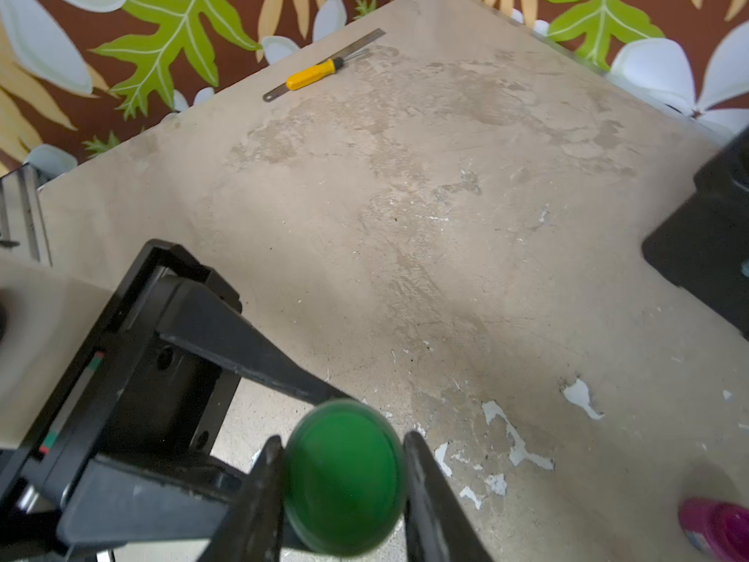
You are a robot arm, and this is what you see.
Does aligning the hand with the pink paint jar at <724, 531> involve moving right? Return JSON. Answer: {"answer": true}
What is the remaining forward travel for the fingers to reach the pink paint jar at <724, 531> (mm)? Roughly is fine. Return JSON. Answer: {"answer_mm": 59}
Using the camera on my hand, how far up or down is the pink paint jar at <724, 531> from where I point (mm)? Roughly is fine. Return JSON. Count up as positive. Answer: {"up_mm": -151}
